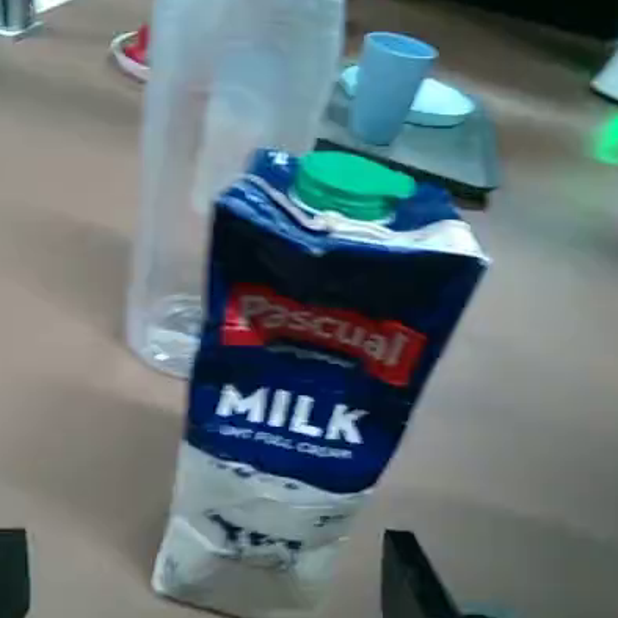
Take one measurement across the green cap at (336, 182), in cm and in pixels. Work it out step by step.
Physical span ≈ 3.3 cm
Opposite edges: (295, 172), (403, 199)
Apparent span = √((403 − 295)² + (199 − 172)²) = 111 px
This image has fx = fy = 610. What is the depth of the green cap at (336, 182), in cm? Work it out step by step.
Distance from the camera = focal length × physical span / apparent span = 610 × 3.3 / 111 = 18.1 cm
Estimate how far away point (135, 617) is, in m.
0.266
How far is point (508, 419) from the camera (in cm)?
40.9
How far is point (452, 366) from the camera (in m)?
0.442
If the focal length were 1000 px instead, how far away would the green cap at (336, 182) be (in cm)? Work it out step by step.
Distance from the camera = focal length × physical span / apparent span = 1000 × 3.3 / 111 = 29.7 cm
